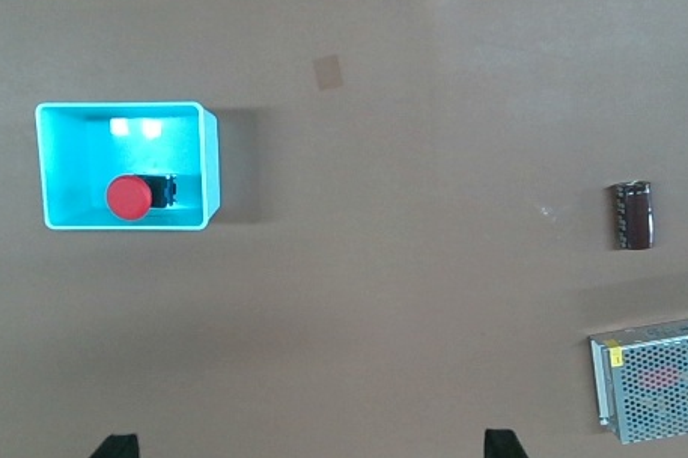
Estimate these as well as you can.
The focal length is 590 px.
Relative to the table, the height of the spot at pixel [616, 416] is 0.037 m.
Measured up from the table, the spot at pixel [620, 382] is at 0.039 m.
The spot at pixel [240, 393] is 0.000 m above the table.
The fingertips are 0.408 m off the table.
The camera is 0.561 m above the table.
